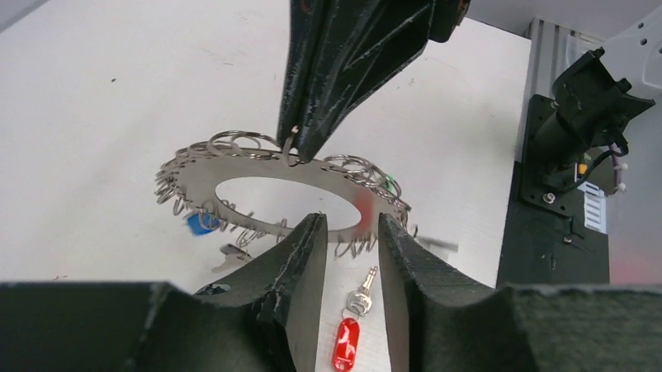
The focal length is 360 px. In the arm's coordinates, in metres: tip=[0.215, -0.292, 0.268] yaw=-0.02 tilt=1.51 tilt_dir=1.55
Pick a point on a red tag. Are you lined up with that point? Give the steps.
Red tag: pixel (348, 330)
Spot straight below the gripper: (347, 338)
Error right in the image ≈ 0.001 m
Error up in the image ≈ 0.007 m
Image right, in the arm's axes = (cos(yaw), sin(yaw)) = (cos(-0.02), sin(-0.02)) = (1.000, -0.020)
Image up, in the arm's axes = (-sin(yaw), cos(yaw)) = (0.020, 1.000)
Move = error right × image right + error up × image up = 0.001 × (1.000, -0.020) + 0.007 × (0.020, 1.000) = (0.001, 0.007) m
New position = tip + move = (0.215, -0.292) + (0.001, 0.007) = (0.216, -0.285) m
Distance to move = √(0.001² + 0.007²) = 0.007 m
Lined up (within 0.02 m)? 0.007 < 0.02, so yes
